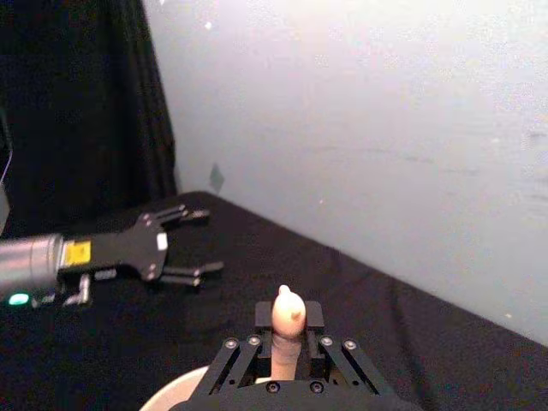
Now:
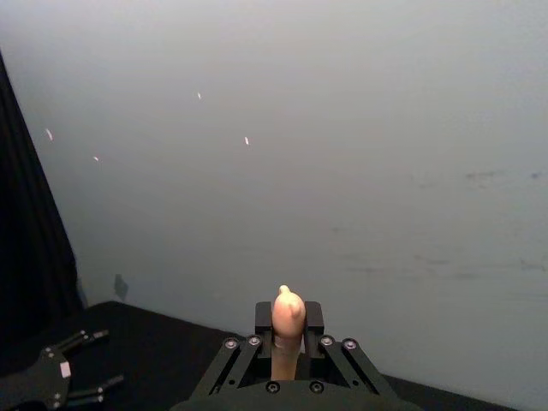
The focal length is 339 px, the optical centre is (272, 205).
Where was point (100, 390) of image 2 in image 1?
[197, 273]
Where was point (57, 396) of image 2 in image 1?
[153, 266]
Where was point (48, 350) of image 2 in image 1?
[146, 218]
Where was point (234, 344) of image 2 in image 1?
on the gripper
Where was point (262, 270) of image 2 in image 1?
[393, 180]
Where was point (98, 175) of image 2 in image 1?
[208, 47]
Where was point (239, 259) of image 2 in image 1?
[364, 162]
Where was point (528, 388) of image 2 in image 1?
out of view
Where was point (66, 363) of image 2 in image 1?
[163, 235]
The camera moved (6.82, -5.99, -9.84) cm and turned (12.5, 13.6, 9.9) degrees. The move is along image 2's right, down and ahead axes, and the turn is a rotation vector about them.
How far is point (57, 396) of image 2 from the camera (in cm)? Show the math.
Match in image 1: (153, 266)
Lens distortion: small
With the camera's turn undone = (153, 266) rotated by (-12.5, -13.6, -9.9) degrees = (61, 393)
Shift in x = 61 - 57 = 4 px, too small to triangulate
Estimated depth ≈ 36.4 cm
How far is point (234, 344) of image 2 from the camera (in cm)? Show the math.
Match in image 1: it moves with the camera, so can't triangulate
Estimated depth ≈ 13.3 cm
